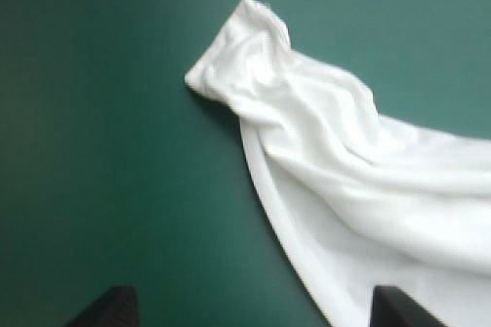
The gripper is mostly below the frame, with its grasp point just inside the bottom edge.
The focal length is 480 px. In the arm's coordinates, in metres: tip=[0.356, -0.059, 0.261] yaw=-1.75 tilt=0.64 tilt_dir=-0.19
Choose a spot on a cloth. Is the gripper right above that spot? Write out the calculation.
Cloth: pixel (377, 199)
Going straight down, the gripper lands at: (255, 325)
Error right in the picture ≈ 0.078 m
Error up in the picture ≈ 0.074 m
Picture right, in the arm's axes = (cos(yaw), sin(yaw)) = (cos(-1.75), sin(-1.75)) = (-0.178, -0.984)
Picture up, in the arm's axes = (-sin(yaw), cos(yaw)) = (0.984, -0.178)
Move = error right * picture right + error up * picture up = 0.078 * (-0.178, -0.984) + 0.074 * (0.984, -0.178) = (0.059, -0.090) m
Target = tip + move = (0.356, -0.059) + (0.059, -0.090) = (0.415, -0.149) m
Length of the move = sqrt(0.059^2 + (-0.090)^2) = 0.108 m
Lined up (within 0.02 m)? 0.108 >= 0.02, so no
